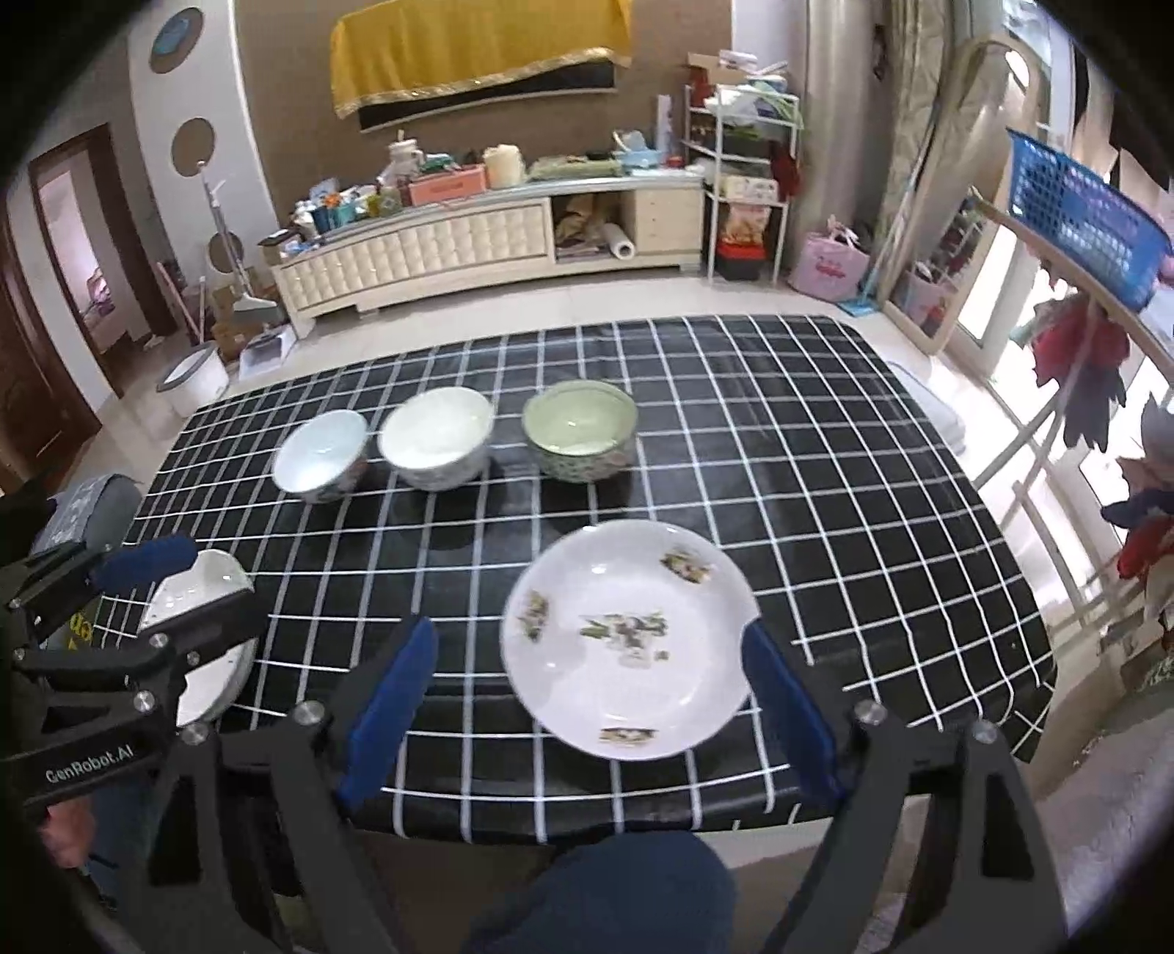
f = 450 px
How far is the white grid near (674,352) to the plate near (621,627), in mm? ~369 millimetres
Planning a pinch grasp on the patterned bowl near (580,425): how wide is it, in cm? ~10.1 centimetres
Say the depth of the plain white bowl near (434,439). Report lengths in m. ~0.437 metres
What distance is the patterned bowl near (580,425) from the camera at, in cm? ~43.8 centimetres
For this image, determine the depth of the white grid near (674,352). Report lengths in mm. ~544 millimetres
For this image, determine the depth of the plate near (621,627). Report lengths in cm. ~31.9 centimetres
